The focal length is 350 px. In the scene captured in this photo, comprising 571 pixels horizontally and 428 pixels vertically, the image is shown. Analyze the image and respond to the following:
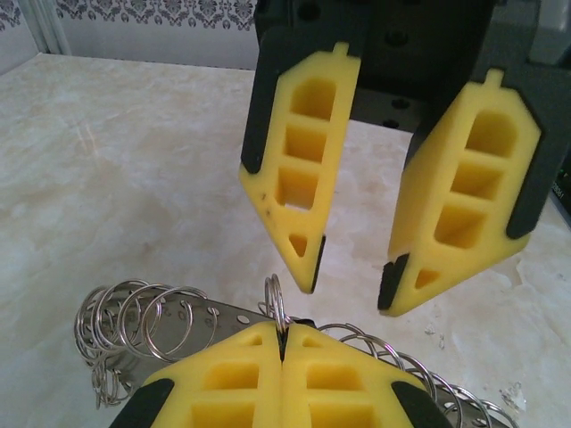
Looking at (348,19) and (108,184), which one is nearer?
(348,19)

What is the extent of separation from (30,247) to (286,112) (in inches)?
10.94

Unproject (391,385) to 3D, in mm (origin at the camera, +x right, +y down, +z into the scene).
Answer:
(20, 31, 63)

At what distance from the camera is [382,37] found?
103mm

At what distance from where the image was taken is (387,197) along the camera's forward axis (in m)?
0.336

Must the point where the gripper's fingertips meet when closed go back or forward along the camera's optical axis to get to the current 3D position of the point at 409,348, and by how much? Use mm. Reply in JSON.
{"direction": "forward", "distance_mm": 131}

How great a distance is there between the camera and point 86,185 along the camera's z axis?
0.335 meters

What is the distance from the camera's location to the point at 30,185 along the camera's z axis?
1.085 ft

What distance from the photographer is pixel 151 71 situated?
54.2 cm

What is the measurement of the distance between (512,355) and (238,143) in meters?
0.315

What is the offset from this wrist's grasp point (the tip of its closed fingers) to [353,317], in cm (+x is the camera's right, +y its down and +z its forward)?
(5.0, 3.5, 14.6)

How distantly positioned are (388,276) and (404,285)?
0.48 inches

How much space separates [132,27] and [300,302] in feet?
1.960

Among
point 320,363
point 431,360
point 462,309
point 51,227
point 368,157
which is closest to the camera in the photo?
point 320,363

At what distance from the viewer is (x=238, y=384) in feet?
0.243

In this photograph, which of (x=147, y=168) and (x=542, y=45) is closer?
(x=542, y=45)

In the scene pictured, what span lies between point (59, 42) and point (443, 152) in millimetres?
762

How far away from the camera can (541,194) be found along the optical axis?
3.21 inches

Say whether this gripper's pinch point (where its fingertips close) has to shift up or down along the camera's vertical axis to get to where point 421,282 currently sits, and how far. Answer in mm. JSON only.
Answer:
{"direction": "up", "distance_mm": 17}

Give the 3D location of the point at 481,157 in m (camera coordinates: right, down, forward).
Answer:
(0.048, -0.014, 0.083)

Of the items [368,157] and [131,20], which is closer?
[368,157]

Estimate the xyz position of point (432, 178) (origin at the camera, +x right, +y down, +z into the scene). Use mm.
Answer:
(38, -10, 88)

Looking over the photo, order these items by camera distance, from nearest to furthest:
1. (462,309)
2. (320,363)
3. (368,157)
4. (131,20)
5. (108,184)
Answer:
(320,363) → (462,309) → (108,184) → (368,157) → (131,20)

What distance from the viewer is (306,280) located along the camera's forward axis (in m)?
0.093

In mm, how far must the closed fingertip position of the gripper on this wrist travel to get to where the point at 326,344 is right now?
18

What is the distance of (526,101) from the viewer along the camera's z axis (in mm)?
80

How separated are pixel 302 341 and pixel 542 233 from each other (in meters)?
0.319
